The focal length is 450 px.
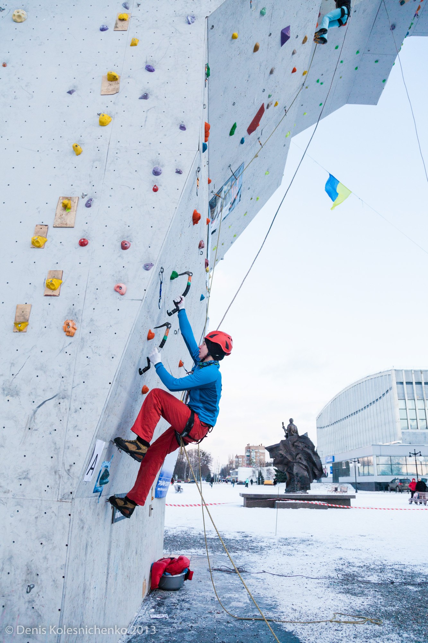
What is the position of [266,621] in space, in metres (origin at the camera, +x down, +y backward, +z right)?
(1.73, -2.57, 0.30)

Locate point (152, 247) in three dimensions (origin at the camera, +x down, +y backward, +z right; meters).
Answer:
(-0.41, -2.46, -0.34)

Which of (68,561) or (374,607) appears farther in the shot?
(374,607)

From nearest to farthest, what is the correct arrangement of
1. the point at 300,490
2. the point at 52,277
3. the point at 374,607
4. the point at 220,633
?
the point at 52,277 < the point at 220,633 < the point at 374,607 < the point at 300,490

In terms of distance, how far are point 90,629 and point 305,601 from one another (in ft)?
7.18

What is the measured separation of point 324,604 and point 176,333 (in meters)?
2.51

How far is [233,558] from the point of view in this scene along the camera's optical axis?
5.32 metres

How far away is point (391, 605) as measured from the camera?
3605 millimetres

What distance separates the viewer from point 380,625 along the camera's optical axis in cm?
315

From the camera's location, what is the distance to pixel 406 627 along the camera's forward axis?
311cm

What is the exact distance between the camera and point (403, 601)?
371 centimetres

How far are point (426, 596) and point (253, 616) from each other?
65.4 inches

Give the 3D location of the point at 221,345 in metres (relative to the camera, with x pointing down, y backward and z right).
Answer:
(0.15, -2.73, 0.05)

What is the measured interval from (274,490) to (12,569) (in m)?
19.8

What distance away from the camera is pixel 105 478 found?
2389mm

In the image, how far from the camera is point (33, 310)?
237 cm

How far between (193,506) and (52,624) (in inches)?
414

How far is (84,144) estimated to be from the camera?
2.66 meters

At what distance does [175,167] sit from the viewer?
8.55 feet

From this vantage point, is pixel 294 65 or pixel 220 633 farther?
pixel 294 65

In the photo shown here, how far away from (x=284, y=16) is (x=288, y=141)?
6.03 feet

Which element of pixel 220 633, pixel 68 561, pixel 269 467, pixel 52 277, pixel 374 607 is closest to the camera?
pixel 68 561

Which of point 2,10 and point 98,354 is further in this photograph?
point 2,10
